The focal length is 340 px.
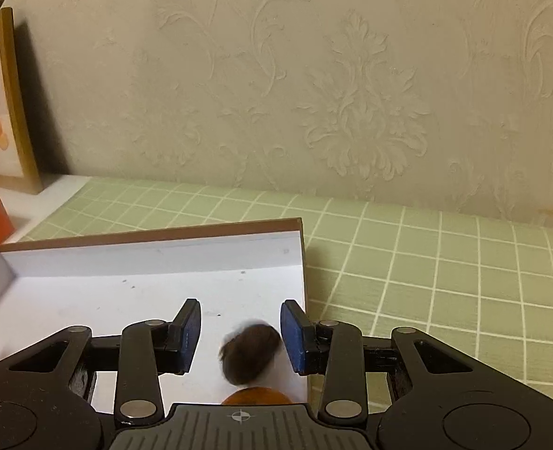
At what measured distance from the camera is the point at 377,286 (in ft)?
0.82

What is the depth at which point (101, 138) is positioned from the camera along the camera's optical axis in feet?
1.56

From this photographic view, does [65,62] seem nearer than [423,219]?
No

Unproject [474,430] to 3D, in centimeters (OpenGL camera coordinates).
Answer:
(3.7, -3.6, -4.8)

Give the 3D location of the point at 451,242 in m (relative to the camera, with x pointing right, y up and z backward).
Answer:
(0.149, -0.015, -0.272)

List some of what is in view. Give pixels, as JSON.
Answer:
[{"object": "dark brown fruit", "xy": [249, 352]}]

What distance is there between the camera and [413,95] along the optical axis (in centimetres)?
28.4

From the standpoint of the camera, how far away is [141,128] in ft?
1.42

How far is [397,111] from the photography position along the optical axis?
0.983 ft

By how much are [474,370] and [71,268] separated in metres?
0.33

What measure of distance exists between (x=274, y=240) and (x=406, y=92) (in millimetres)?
178

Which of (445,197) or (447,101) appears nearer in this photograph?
(447,101)

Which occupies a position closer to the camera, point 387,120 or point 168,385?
point 168,385

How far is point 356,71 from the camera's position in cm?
29.3

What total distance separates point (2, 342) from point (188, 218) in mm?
224

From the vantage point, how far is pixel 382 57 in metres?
0.28

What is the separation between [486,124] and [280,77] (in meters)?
0.20

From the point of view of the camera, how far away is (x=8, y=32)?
375 millimetres
